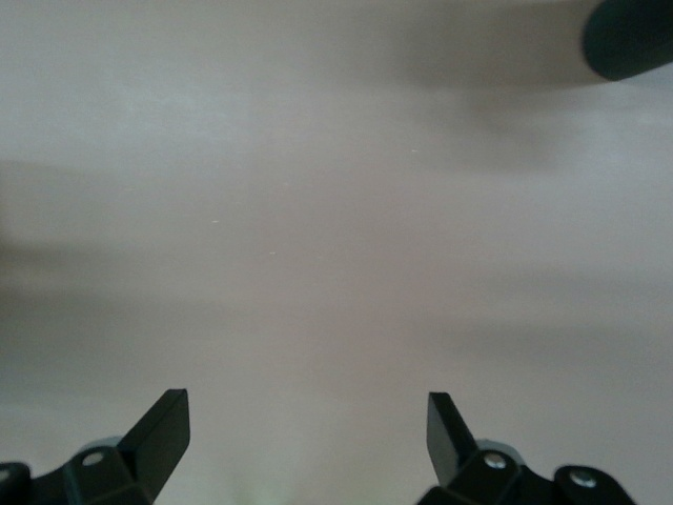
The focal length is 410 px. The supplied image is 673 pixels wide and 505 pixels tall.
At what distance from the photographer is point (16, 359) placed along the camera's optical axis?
63.3 cm

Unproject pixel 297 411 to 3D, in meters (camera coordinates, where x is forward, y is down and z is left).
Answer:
(0.610, 0.237, 0.063)

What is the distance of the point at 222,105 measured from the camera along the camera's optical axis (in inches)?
20.78

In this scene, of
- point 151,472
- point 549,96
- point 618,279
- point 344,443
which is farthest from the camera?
point 344,443

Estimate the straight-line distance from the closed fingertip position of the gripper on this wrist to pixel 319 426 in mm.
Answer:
491

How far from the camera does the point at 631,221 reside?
0.513 m

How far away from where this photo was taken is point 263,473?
638 mm

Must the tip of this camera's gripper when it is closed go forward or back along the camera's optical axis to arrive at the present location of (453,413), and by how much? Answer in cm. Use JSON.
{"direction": "back", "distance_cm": 3.6}

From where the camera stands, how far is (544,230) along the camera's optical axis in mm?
525

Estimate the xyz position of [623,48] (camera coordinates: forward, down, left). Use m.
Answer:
(0.401, -0.204, -0.282)

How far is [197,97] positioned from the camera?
528 millimetres

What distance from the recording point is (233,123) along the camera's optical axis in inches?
20.92

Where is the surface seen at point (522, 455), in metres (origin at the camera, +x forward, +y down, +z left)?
(0.590, 0.294, -0.268)

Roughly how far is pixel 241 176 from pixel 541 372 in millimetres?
493

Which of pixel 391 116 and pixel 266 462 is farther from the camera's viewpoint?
pixel 266 462

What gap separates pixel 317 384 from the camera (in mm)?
597

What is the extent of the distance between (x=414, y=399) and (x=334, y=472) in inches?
6.97

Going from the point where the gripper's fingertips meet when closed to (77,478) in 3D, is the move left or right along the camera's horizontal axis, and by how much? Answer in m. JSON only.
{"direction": "left", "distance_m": 0.053}

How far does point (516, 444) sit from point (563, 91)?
1.594ft

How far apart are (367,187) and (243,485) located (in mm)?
508

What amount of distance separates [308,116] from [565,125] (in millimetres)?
319

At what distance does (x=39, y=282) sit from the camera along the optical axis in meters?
0.602

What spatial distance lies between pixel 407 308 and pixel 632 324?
300 millimetres

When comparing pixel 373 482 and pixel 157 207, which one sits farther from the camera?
pixel 373 482

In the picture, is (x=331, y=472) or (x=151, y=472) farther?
(x=331, y=472)

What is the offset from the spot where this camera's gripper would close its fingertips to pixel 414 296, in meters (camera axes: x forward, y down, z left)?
(0.394, -0.002, -0.114)

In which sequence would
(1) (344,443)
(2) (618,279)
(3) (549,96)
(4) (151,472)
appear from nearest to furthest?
(4) (151,472), (3) (549,96), (2) (618,279), (1) (344,443)
